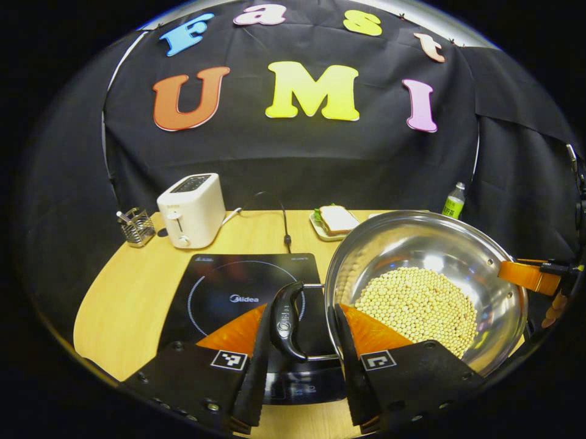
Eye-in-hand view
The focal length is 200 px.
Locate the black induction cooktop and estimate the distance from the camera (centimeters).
(x=226, y=286), 30.4 centimetres
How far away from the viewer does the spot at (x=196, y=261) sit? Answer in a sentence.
The spot at (x=196, y=261) sits about 35.7 centimetres away.
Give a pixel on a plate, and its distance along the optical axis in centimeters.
(x=327, y=236), 49.5 centimetres
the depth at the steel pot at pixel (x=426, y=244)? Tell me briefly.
Close to 23.8 centimetres.
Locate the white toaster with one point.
(x=191, y=208)
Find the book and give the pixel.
I can't find the book in this picture.
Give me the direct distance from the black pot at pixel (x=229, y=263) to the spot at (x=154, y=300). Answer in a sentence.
I don't see a black pot.
